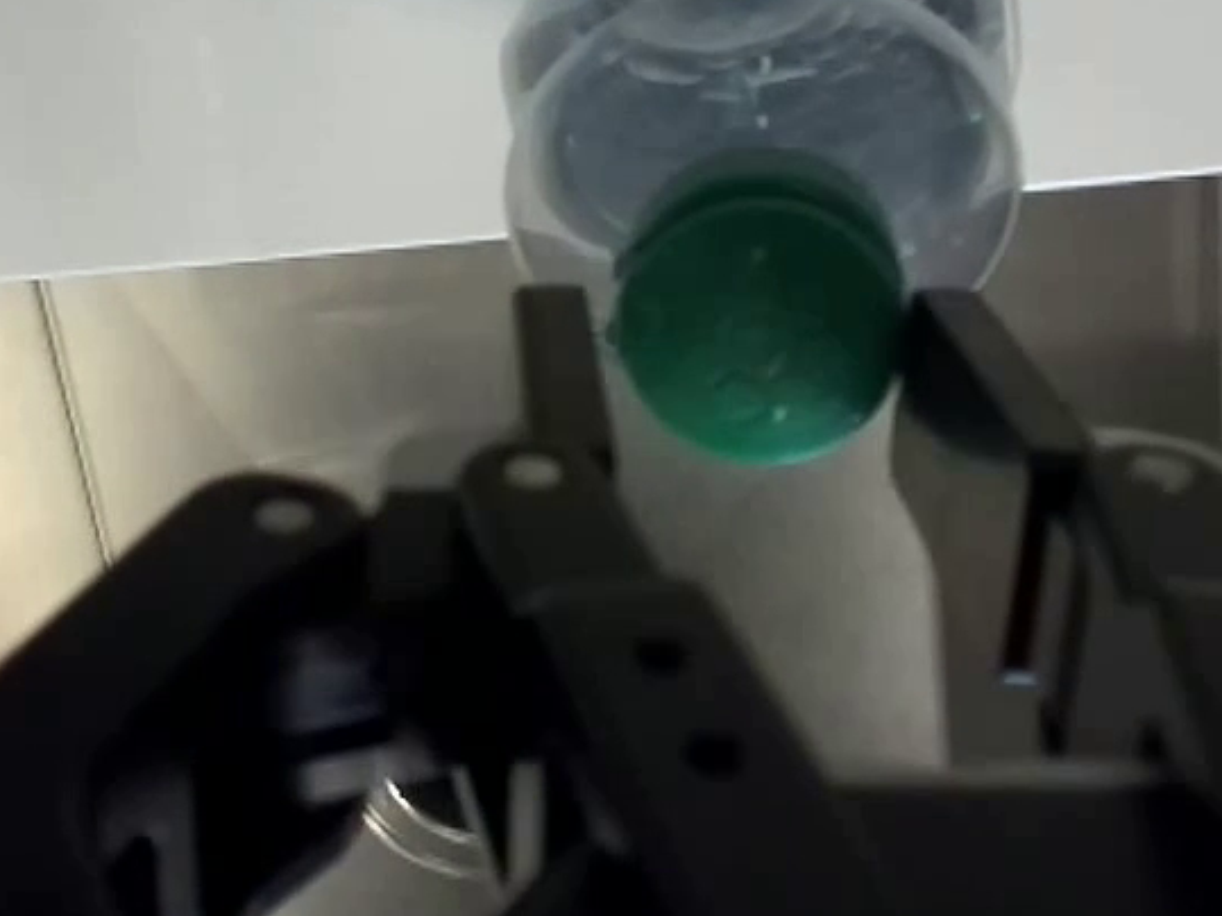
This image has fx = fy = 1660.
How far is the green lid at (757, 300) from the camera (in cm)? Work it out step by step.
True span ~ 3.1 cm
Endpoints: (743, 462), (769, 173)
Span in the image = sqrt((769 - 743)**2 + (462 - 173)**2) = 290 px
Depth = focal length * true span / span in the image = 1660 * 3.1 / 290 = 17.7 cm
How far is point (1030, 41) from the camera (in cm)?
37.8
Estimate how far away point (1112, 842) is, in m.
0.091
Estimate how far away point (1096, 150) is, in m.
0.383
